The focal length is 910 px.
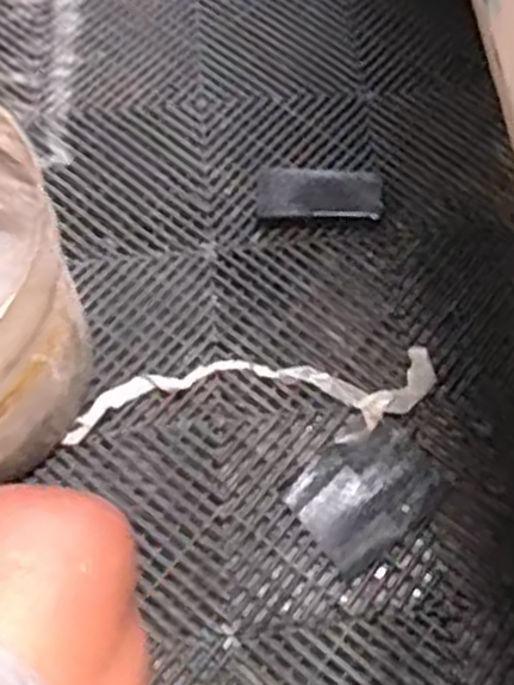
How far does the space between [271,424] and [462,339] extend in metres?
0.223

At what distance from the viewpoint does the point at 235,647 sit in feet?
2.869

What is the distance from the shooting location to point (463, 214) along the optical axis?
103.0 centimetres

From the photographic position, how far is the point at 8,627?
53.6 centimetres

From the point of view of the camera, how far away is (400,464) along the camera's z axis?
926 mm

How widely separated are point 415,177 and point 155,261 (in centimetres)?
31.4

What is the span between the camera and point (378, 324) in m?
0.993

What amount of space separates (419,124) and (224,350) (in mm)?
367

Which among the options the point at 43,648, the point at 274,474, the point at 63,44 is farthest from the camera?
the point at 63,44

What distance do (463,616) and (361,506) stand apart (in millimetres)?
137

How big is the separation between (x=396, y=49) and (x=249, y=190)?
278mm

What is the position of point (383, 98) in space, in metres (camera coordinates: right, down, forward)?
(0.156, -0.303, 1.099)

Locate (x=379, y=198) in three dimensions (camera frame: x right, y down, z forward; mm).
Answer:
(142, -166, 1036)

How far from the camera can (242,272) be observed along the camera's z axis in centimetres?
102.6

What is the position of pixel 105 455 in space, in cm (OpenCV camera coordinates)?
(-14.6, 10.8, 95.3)

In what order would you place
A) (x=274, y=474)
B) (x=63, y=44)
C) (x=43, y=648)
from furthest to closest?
(x=63, y=44) > (x=274, y=474) > (x=43, y=648)

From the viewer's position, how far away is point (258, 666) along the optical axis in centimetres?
86.7

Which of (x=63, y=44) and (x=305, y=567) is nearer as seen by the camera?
(x=305, y=567)

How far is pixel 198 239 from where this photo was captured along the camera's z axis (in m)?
1.041

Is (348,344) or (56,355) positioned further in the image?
(348,344)

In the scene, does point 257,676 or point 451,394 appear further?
point 451,394

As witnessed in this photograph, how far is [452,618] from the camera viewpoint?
2.839 ft

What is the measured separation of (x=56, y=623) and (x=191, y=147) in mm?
664
